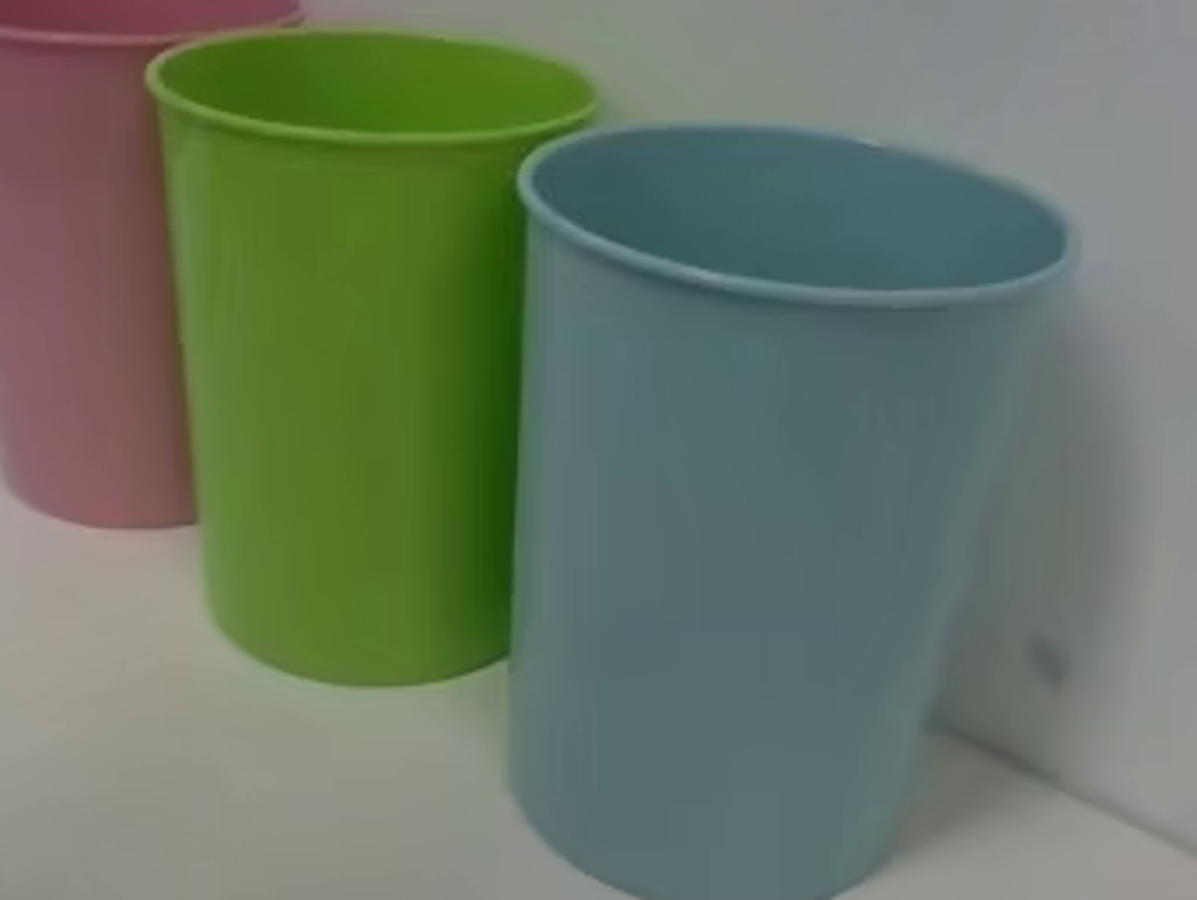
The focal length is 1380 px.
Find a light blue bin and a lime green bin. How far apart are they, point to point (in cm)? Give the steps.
Light blue bin: pixel (757, 446), depth ≈ 36.5 cm
Lime green bin: pixel (348, 260), depth ≈ 45.1 cm
Difference across the image ≈ 13.9 cm
Depth difference = 45.1 − 36.5 = 8.6 cm
Distance = √(difference across the image² + depth difference²) = √(13.9² + 8.6²) = 16.3 cm
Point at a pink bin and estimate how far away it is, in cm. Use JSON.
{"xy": [50, 141], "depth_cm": 54.1}
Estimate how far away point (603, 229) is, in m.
0.461
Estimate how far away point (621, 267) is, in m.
0.353
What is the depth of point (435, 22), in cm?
59.4
